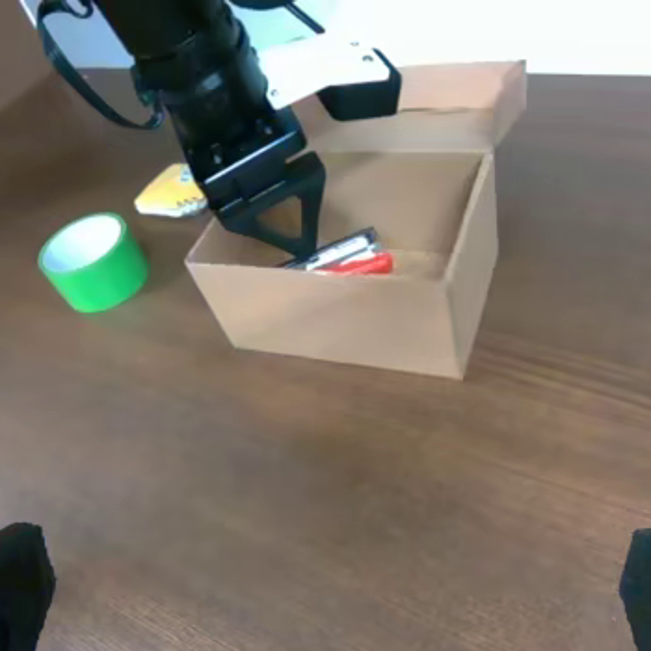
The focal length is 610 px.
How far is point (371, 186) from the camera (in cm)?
49.3
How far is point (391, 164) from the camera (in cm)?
47.1
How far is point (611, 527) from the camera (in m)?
0.342
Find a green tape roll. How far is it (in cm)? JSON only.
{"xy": [93, 266], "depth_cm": 54.8}
